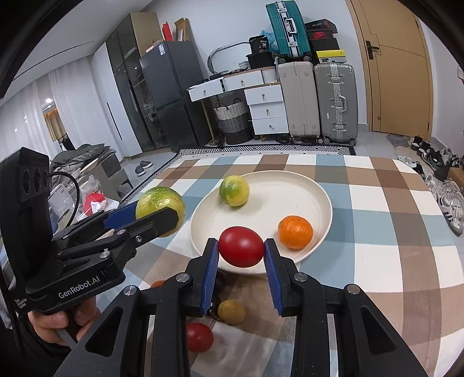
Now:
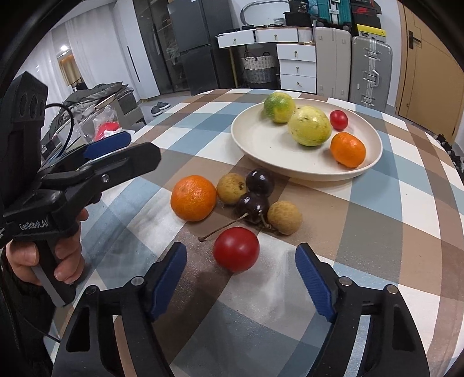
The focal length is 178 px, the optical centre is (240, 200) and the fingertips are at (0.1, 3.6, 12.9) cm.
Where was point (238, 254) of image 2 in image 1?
[197, 342]
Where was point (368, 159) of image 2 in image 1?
[318, 232]
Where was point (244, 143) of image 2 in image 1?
[203, 237]
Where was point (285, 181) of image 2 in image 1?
[235, 277]
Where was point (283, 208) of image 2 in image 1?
[226, 309]
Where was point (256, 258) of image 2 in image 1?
[211, 344]
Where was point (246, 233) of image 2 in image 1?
[202, 328]
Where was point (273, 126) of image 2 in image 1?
[230, 210]
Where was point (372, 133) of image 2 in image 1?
[324, 198]
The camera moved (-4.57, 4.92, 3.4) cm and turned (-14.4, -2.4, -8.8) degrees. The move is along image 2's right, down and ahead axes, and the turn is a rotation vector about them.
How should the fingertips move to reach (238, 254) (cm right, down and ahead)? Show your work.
In image 1: (197, 342)
Lens distortion: too large to triangulate
Depth by eye ≈ 10.3 cm
Right of the camera = (x − centre x) × depth ÷ focal length = (238 − 240) × 10.3 ÷ 178 = -0.1 cm
Down from the camera = (y − centre y) × depth ÷ focal length = (254 − 200) × 10.3 ÷ 178 = 3.1 cm
Offset = (right, down, depth) − fingertips = (-0.1, 3.1, 10.3) − (0.1, 3.6, 12.9) = (-0.2, -0.5, -2.6) cm
Between the fingers? maybe
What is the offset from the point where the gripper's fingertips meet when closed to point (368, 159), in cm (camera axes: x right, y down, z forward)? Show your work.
In image 1: (318, 232)
Lens distortion: too large to triangulate
Depth by eye ≈ 15.5 cm
Right of the camera ≈ 14.0 cm
Down from the camera ≈ -4.5 cm
Offset = (right, down, depth) − fingertips = (14.0, -4.5, 15.5) − (0.1, 3.6, 12.9) = (13.9, -8.1, 2.6) cm
Between the fingers? no
